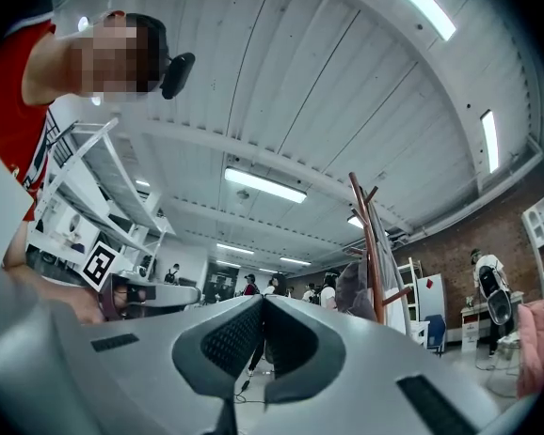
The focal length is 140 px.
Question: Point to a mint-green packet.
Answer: No mint-green packet visible.

Question: Could you figure out which of the spot at pixel 278,206 and the spot at pixel 279,229 is farther away?
Answer: The spot at pixel 279,229.

Question: Which is closer to where the photo was taken from, the stand at 370,243 or the spot at pixel 221,272?
Answer: The stand at 370,243.

Question: The spot at pixel 303,241 from the spot at pixel 192,272, distance? Answer in m. No need to be exact.
Answer: 3.8 meters.

